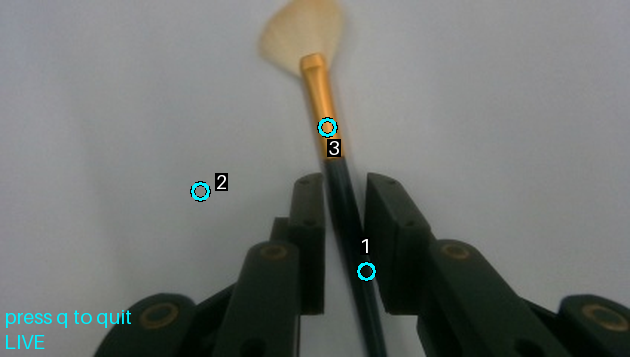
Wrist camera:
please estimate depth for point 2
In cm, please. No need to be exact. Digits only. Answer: 11
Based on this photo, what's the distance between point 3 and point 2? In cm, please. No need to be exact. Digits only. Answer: 5
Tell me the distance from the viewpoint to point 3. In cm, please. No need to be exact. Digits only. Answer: 10
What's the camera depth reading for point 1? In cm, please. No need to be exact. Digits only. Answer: 9
